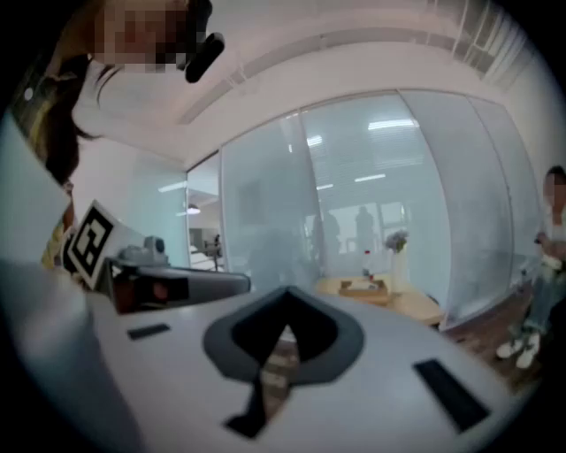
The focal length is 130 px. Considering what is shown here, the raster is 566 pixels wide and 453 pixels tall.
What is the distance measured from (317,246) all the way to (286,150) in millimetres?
920

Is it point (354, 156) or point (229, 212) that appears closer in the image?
point (354, 156)

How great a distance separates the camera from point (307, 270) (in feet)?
3.483

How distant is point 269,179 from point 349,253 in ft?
3.163

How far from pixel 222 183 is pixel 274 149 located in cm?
74.9

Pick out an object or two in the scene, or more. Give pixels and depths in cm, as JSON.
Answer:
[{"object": "holder", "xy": [364, 287], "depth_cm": 52.9}]

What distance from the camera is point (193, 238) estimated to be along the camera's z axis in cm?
209.6

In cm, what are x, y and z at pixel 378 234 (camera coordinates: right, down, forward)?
(68.9, 7.8, 85.6)

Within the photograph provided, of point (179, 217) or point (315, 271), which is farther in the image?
point (179, 217)

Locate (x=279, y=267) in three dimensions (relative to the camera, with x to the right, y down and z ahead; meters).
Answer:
(-0.044, 0.398, 1.160)

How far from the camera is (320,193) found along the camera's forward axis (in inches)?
41.38

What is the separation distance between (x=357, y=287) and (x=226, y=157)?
6.012 feet

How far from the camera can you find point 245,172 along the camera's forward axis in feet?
4.461

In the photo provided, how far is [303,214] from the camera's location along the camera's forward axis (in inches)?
43.21

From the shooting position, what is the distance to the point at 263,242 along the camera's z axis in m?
1.236

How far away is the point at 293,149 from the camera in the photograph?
1.156 m

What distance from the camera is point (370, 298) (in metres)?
0.491

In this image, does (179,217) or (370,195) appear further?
(179,217)
